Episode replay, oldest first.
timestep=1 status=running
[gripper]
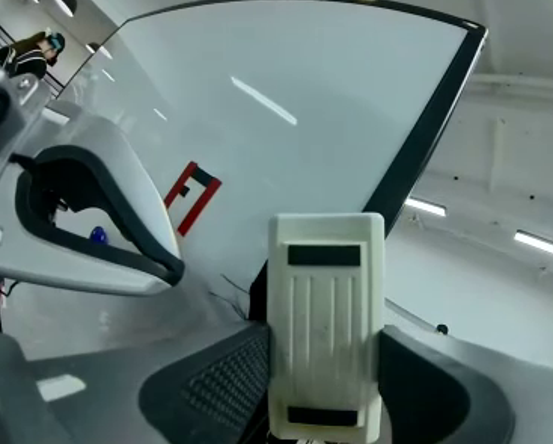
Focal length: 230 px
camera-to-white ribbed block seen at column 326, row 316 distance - 85 mm
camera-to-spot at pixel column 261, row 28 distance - 244 mm
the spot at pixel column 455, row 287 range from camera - 2993 mm
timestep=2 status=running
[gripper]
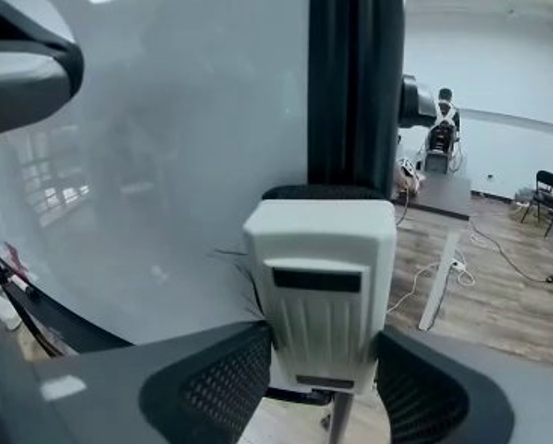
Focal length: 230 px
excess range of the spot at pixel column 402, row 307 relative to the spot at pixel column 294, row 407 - 402 mm
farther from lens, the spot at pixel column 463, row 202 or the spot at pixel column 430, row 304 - the spot at pixel column 430, row 304
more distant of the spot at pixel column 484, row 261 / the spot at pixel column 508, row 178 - the spot at pixel column 508, row 178
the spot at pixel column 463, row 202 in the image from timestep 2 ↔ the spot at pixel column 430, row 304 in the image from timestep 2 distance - 574 mm
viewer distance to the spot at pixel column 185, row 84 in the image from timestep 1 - 250 mm
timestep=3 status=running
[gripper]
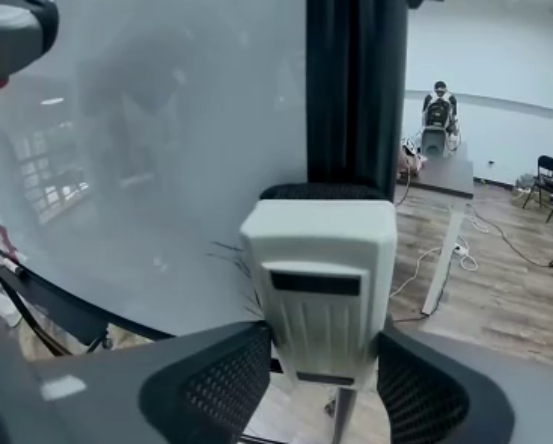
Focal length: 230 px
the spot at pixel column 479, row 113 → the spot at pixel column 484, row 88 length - 415 mm
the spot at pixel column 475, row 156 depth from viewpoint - 2760 mm
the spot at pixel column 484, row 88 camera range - 2229 mm
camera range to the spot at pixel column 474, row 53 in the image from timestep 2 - 2116 mm
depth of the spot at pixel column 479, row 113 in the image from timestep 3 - 2444 mm
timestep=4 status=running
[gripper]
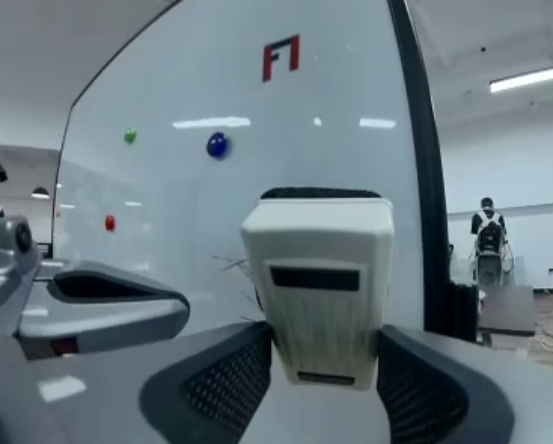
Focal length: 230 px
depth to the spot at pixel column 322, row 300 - 77 mm
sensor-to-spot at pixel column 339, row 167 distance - 185 mm
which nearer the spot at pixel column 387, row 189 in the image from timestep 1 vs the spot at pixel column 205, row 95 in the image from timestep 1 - the spot at pixel column 387, row 189 in the image from timestep 1
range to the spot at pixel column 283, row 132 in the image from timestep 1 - 167 mm
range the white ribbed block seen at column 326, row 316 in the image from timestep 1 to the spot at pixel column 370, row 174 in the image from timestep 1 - 91 mm
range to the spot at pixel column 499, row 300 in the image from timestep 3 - 972 mm
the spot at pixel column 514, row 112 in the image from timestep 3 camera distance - 2049 mm
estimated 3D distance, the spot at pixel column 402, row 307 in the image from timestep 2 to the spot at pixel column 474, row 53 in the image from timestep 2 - 3857 mm
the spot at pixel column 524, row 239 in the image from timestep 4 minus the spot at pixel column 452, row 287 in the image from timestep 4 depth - 2104 mm
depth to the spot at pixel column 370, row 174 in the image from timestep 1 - 131 mm
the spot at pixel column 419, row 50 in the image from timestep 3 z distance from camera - 2637 mm
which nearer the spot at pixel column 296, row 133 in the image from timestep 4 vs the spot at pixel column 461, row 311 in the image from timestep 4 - the spot at pixel column 461, row 311 in the image from timestep 4
